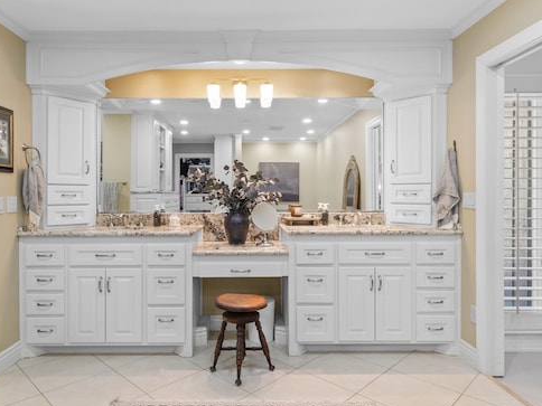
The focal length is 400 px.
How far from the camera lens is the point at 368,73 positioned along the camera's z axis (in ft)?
10.9

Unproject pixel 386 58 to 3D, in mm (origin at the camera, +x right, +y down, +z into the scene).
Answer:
(926, -1167, 3308)

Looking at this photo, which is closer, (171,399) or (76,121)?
(171,399)

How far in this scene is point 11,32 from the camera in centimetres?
285

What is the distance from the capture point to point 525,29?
2.55m

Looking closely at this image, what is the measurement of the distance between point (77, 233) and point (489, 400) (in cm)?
299

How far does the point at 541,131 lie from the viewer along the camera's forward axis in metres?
3.36

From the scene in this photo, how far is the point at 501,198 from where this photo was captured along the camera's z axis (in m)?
2.90

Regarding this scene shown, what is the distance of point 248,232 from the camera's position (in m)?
3.57

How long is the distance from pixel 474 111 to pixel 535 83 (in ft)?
2.46

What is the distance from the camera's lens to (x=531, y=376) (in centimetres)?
292

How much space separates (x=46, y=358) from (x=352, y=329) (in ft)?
7.75

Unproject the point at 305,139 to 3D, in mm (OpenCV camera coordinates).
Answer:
(311, -599, 3781)

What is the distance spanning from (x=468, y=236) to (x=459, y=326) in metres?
0.70

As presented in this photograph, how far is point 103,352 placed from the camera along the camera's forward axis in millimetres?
3043

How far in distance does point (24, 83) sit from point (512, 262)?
13.6 feet

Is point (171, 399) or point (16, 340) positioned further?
point (16, 340)

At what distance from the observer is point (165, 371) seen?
109 inches

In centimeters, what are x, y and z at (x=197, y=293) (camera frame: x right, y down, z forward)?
(-64, 79, 344)

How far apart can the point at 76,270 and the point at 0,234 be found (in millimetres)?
585

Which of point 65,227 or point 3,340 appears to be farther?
point 65,227
